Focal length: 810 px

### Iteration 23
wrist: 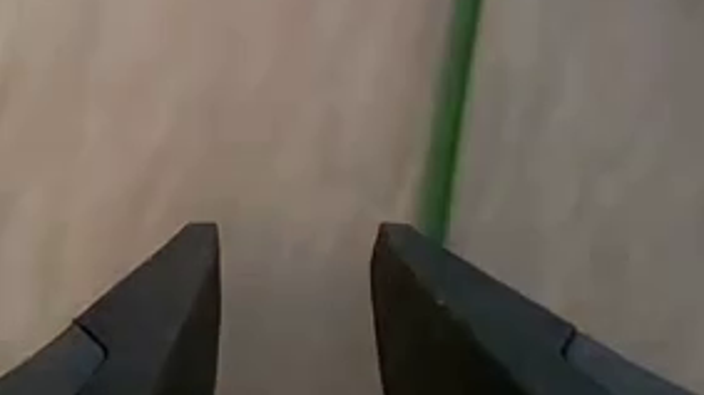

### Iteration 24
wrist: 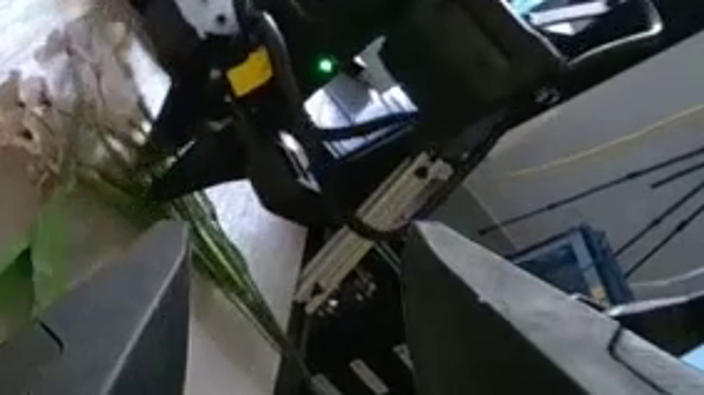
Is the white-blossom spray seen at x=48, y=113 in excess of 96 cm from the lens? nope

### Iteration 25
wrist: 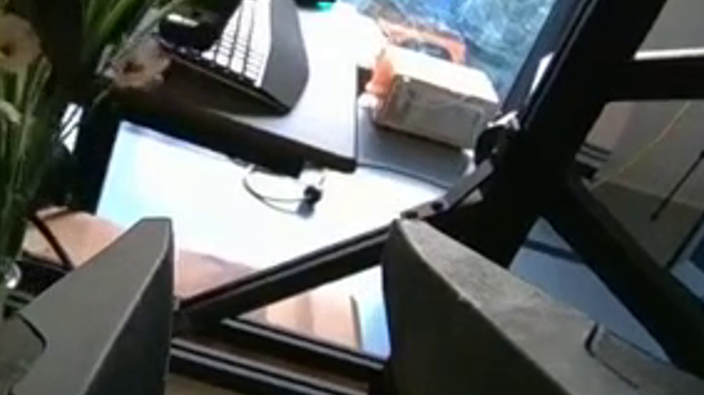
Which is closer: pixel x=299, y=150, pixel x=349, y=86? It's pixel x=299, y=150.
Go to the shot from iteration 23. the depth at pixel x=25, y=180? Estimated at 11.8 cm.
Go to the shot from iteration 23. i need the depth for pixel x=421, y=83 Close to 13.3 cm.
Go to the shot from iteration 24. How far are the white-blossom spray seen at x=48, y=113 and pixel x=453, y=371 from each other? Straight line: 40.0 cm.
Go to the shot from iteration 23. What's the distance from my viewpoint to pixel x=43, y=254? It's roughly 11.7 cm from the lens.
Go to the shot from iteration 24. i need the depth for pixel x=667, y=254 I'd estimate 330.5 cm.
